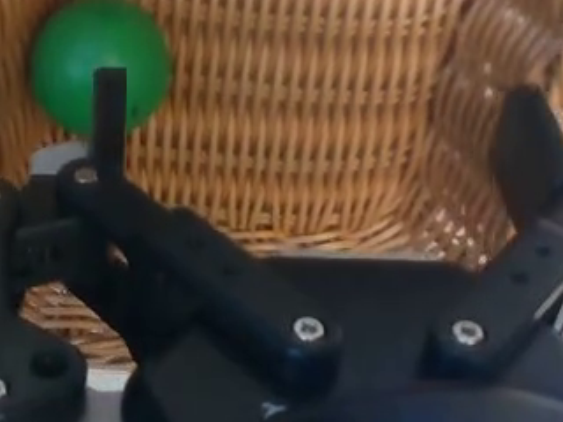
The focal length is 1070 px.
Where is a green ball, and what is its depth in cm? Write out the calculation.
Position in the image: (99, 30)
Edge pixels: (30, 65), (169, 65)
Apparent size = 169 − 30 = 139 px
Physical size ≈ 4.3 cm
Distance = focal length × physical size / apparent size = 1070 × 4.3 / 139 = 33.1 cm
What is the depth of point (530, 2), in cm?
30.8
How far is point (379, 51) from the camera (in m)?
0.346
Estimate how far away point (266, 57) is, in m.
0.350
